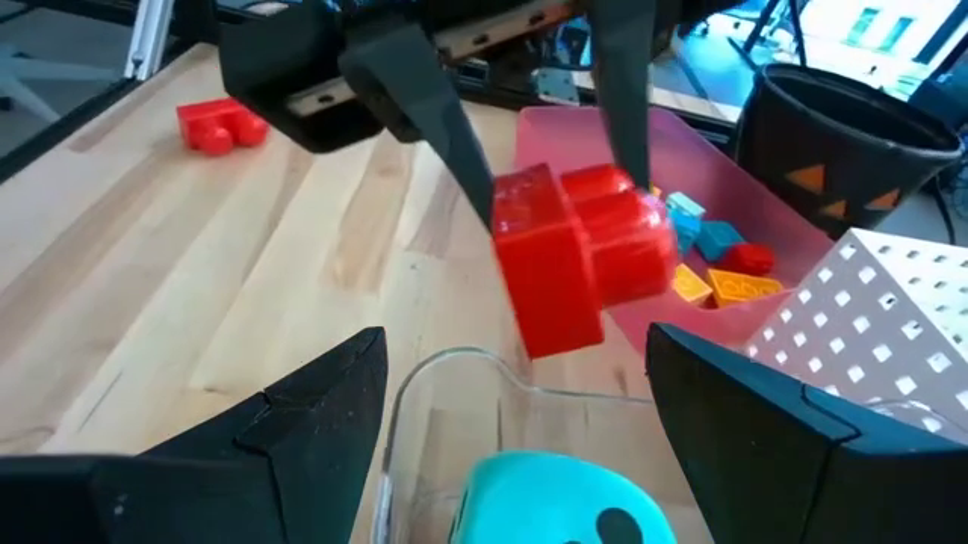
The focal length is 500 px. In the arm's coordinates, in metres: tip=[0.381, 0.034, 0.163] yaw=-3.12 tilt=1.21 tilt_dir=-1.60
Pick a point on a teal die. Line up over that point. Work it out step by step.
Teal die: at (542, 497)
Spot straight below the gripper: (471, 522)
Error right in the image ≈ 0.025 m
Error up in the image ≈ 0.010 m
Image right, in the arm's axes = (cos(yaw), sin(yaw)) = (cos(-3.12), sin(-3.12)) = (-1.000, -0.022)
Image up, in the arm's axes = (-sin(yaw), cos(yaw)) = (0.022, -1.000)
Move = error right × image right + error up × image up = 0.025 × (-1.000, -0.022) + 0.010 × (0.022, -1.000) = (-0.025, -0.011) m
Goal = tip + move = (0.381, 0.034) + (-0.025, -0.011) = (0.356, 0.023) m
Distance to move = √((-0.025)² + (-0.011)²) = 0.027 m
Lined up before the move (within 0.02 m)? 0.027 ≥ 0.02, so no
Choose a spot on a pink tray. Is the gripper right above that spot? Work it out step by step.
Pink tray: at (563, 142)
Spot straight below the gripper: (471, 522)
Error right in the image ≈ 0.088 m
Error up in the image ≈ 0.381 m
Image right, in the arm's axes = (cos(yaw), sin(yaw)) = (cos(-3.12), sin(-3.12)) = (-1.000, -0.022)
Image up, in the arm's axes = (-sin(yaw), cos(yaw)) = (0.022, -1.000)
Move = error right × image right + error up × image up = 0.088 × (-1.000, -0.022) + 0.381 × (0.022, -1.000) = (-0.080, -0.383) m
Goal = tip + move = (0.381, 0.034) + (-0.080, -0.383) = (0.301, -0.349) m
Distance to move = √((-0.080)² + (-0.383)²) = 0.391 m
Lined up (within 0.02 m)? 0.391 ≥ 0.02, so no
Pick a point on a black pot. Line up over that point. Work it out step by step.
Black pot: at (841, 148)
Spot straight below the gripper: (471, 522)
Error right in the image ≈ 0.281 m
Error up in the image ≈ 0.284 m
Image right, in the arm's axes = (cos(yaw), sin(yaw)) = (cos(-3.12), sin(-3.12)) = (-1.000, -0.022)
Image up, in the arm's axes = (-sin(yaw), cos(yaw)) = (0.022, -1.000)
Move = error right × image right + error up × image up = 0.281 × (-1.000, -0.022) + 0.284 × (0.022, -1.000) = (-0.275, -0.290) m
Goal = tip + move = (0.381, 0.034) + (-0.275, -0.290) = (0.106, -0.256) m
Distance to move = √((-0.275)² + (-0.290)²) = 0.400 m
Lined up before the move (within 0.02 m)? 0.400 ≥ 0.02, so no
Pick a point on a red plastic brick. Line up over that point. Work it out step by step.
Red plastic brick: at (220, 126)
Spot straight below the gripper: (471, 522)
Error right in the image ≈ -0.214 m
Error up in the image ≈ 0.316 m
Image right, in the arm's axes = (cos(yaw), sin(yaw)) = (cos(-3.12), sin(-3.12)) = (-1.000, -0.022)
Image up, in the arm's axes = (-sin(yaw), cos(yaw)) = (0.022, -1.000)
Move = error right × image right + error up × image up = -0.214 × (-1.000, -0.022) + 0.316 × (0.022, -1.000) = (0.221, -0.311) m
Goal = tip + move = (0.381, 0.034) + (0.221, -0.311) = (0.602, -0.277) m
Distance to move = √(0.221² + (-0.311)²) = 0.382 m
Lined up before the move (within 0.02 m)? 0.382 ≥ 0.02, so no
